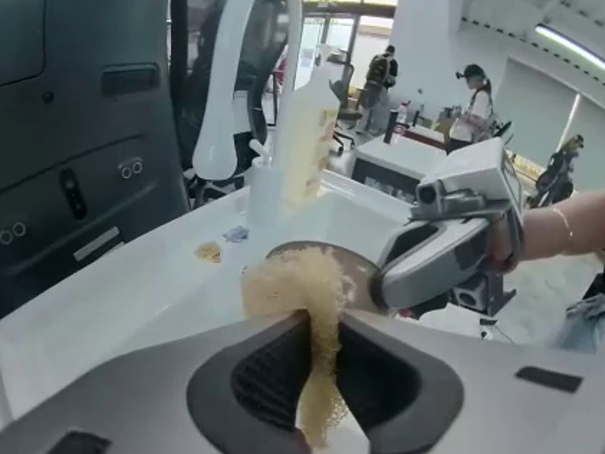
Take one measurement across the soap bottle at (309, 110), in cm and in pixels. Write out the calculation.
Real span: about 31.7 cm
Opposite edges: (286, 212), (324, 46)
Apparent span = sqrt((324 - 286)^2 + (212 - 46)^2) = 170 px
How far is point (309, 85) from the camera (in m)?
0.348
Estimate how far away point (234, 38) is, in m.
0.106
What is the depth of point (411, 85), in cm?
353.7
